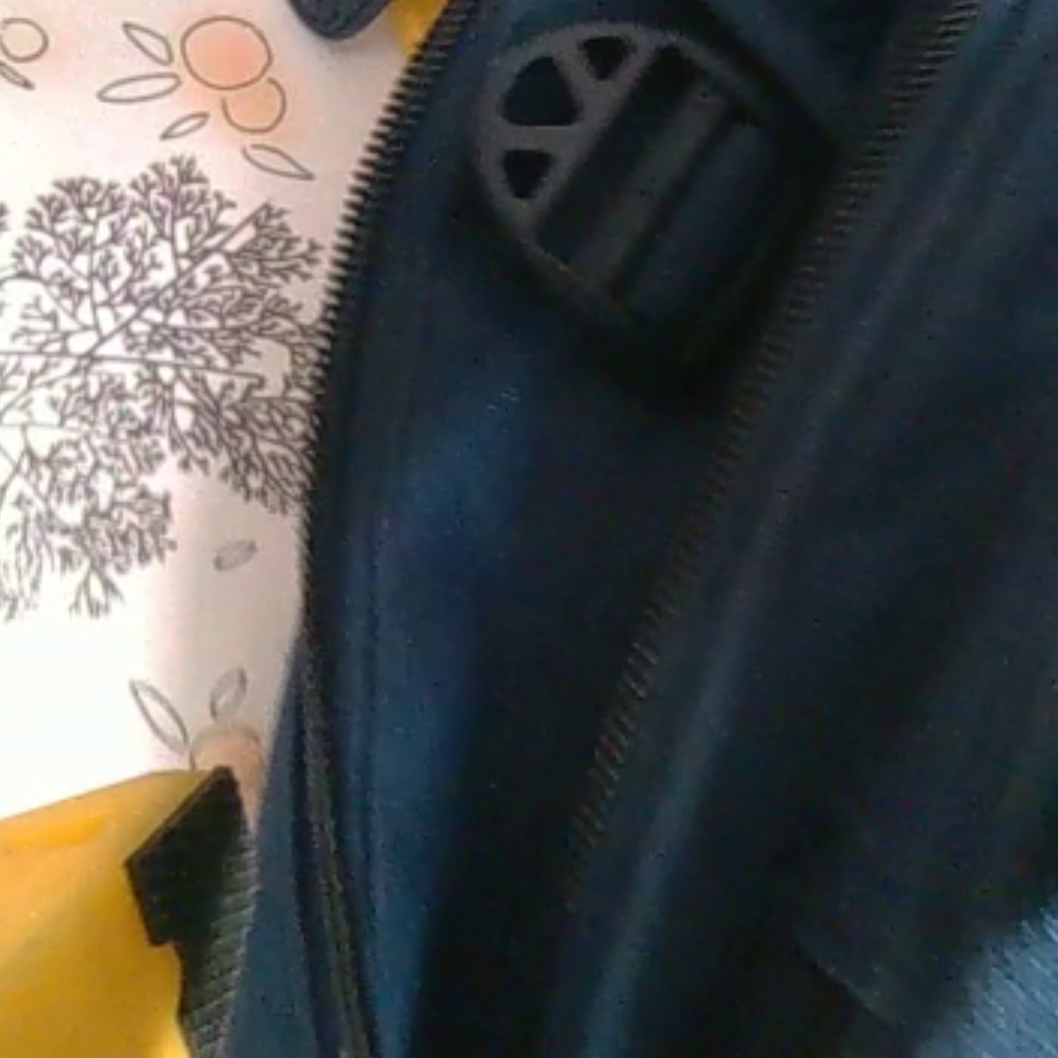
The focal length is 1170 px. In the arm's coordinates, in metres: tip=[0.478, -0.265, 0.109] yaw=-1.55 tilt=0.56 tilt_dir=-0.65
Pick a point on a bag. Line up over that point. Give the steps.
Bag: pixel (936, 422)
Where the gripper would land: (637, 795)
Offset right in the picture ≈ 0.028 m
Offset up in the picture ≈ 0.030 m
Picture right, in the arm's axes = (cos(yaw), sin(yaw)) = (cos(-1.55), sin(-1.55)) = (0.021, -1.000)
Picture up, in the arm's axes = (-sin(yaw), cos(yaw)) = (1.000, 0.021)
Move = offset right × picture right + offset up × picture up = 0.028 × (0.021, -1.000) + 0.030 × (1.000, 0.021) = (0.031, -0.027) m
Goal = tip + move = (0.478, -0.265) + (0.031, -0.027) = (0.509, -0.292) m
Length of the move = √(0.031² + (-0.027)²) = 0.041 m
Lined up before moving (within 0.02 m)? 0.041 ≥ 0.02, so no
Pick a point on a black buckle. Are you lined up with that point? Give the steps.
Black buckle: pixel (617, 163)
Where the gripper would land: (637, 795)
Offset right in the picture ≈ 0.007 m
Offset up in the picture ≈ 0.057 m
Picture right, in the arm's axes = (cos(yaw), sin(yaw)) = (cos(-1.55), sin(-1.55)) = (0.021, -1.000)
Picture up, in the arm's axes = (-sin(yaw), cos(yaw)) = (1.000, 0.021)
Move = offset right × picture right + offset up × picture up = 0.007 × (0.021, -1.000) + 0.057 × (1.000, 0.021) = (0.057, -0.006) m
Goal = tip + move = (0.478, -0.265) + (0.057, -0.006) = (0.535, -0.271) m
Length of the move = √(0.057² + (-0.006)²) = 0.057 m
Lined up (within 0.02 m)? 0.057 ≥ 0.02, so no
